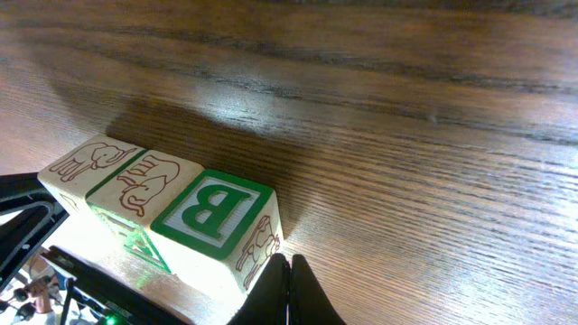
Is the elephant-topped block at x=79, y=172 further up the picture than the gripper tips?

Yes.

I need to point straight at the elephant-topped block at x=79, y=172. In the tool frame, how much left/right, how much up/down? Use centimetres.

Left 7.8 centimetres, up 2.2 centimetres.

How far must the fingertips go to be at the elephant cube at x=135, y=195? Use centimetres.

~5.6 centimetres.

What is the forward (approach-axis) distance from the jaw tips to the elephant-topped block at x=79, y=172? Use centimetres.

~2.5 centimetres.

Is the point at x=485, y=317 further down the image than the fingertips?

Yes.

